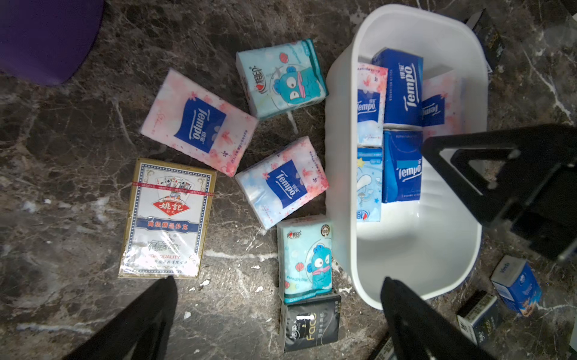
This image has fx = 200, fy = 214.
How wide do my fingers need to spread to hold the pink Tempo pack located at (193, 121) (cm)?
My estimate is 4.8 centimetres.
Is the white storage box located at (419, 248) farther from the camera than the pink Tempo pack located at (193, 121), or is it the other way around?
The white storage box is farther.
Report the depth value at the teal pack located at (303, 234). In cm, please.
Its depth is about 18.9 centimetres.
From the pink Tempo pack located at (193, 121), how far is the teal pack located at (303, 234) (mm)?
Roughly 129 millimetres in a straight line.
